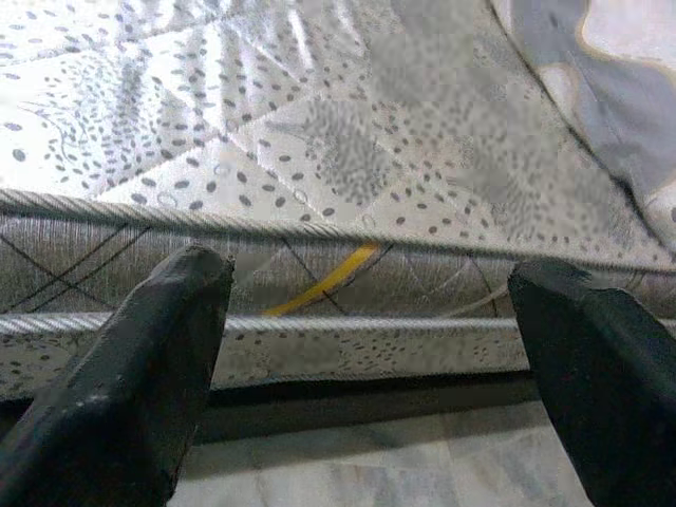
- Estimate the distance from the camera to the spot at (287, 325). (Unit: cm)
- 29.4 centimetres
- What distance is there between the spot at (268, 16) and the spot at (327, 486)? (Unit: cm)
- 59.3 centimetres
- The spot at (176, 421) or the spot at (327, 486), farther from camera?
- the spot at (327, 486)
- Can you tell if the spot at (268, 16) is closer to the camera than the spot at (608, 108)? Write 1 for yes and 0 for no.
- 1
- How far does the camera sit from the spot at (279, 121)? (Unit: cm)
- 31.6 centimetres
